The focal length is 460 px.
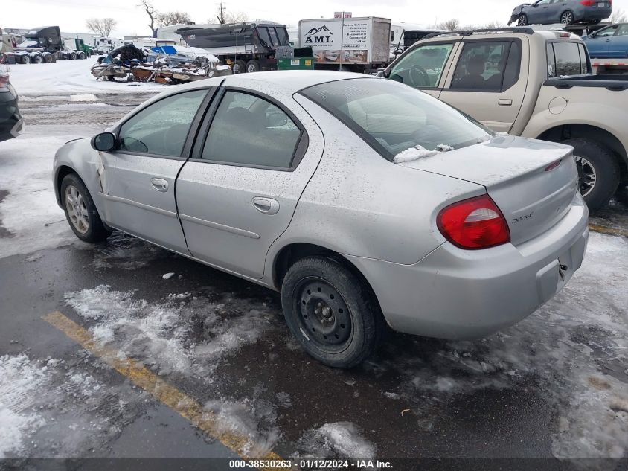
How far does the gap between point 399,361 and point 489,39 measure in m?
4.35

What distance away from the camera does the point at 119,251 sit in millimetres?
4408

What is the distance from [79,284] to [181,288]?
0.86 m

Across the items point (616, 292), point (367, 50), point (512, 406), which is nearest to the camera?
point (512, 406)

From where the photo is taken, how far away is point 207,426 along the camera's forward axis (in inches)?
90.6

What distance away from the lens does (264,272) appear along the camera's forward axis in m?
2.89

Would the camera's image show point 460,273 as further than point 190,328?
No

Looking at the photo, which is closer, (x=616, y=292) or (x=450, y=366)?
(x=450, y=366)

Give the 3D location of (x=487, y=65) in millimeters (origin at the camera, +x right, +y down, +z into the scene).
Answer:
(2045, -1997, 5467)

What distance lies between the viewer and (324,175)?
8.18ft

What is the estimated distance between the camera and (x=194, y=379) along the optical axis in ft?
8.66

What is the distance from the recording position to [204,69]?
71.8 feet

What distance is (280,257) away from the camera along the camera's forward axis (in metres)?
2.83

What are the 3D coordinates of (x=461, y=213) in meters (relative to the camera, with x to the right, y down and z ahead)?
(0.68, -0.10, 2.12)

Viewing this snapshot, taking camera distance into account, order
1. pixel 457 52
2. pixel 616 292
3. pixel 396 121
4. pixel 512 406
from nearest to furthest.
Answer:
pixel 512 406, pixel 396 121, pixel 616 292, pixel 457 52

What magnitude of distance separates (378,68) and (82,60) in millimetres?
33519

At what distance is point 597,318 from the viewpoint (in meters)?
3.22

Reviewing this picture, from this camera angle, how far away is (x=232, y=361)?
9.13 ft

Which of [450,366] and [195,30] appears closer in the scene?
[450,366]

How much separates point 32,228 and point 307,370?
379 centimetres

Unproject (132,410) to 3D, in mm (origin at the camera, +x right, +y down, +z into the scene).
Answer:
(-946, 909, 2415)

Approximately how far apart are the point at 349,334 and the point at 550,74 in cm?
442

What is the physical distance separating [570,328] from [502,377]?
0.81 metres
